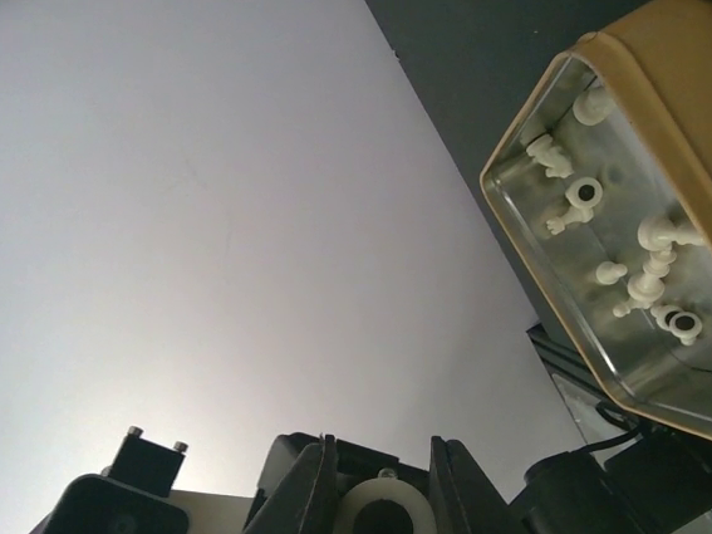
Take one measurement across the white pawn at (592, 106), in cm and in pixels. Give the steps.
Actual size ≈ 1.7 cm
Endpoints: (583, 91), (602, 120)
Apparent size = √((602 - 583)² + (120 - 91)²) = 35 px
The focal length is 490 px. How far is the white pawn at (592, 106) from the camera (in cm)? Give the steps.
Distance from the camera = focal length × actual size / apparent size = 490 × 1.7 / 35 = 23.8 cm
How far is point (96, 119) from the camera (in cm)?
61.6
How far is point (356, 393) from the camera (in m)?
0.675
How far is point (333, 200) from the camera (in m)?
0.644
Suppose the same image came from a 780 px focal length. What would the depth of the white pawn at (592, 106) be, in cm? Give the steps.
Distance from the camera = focal length × actual size / apparent size = 780 × 1.7 / 35 = 37.9 cm
